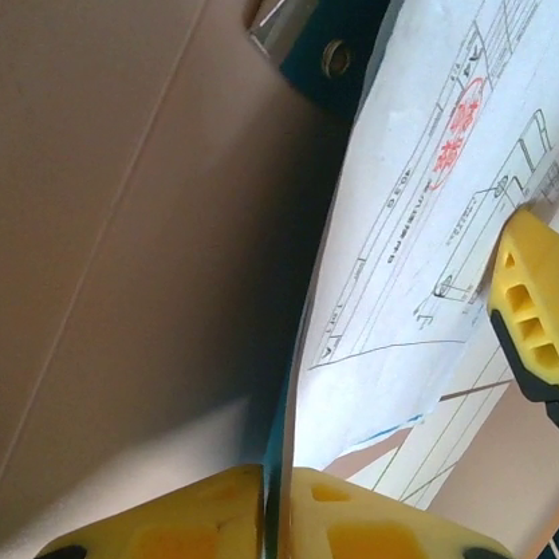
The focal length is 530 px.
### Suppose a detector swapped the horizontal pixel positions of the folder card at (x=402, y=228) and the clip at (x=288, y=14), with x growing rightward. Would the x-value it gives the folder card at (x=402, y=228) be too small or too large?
Too small.

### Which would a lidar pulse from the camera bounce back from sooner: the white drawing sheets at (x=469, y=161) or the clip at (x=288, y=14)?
The clip.

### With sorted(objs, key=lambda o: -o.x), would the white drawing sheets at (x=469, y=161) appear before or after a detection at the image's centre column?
Before.

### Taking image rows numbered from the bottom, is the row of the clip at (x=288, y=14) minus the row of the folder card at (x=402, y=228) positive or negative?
Positive.

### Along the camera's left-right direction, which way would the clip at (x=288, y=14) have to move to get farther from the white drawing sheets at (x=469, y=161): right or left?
Left.

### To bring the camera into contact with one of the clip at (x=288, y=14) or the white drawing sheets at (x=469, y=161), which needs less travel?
The clip.

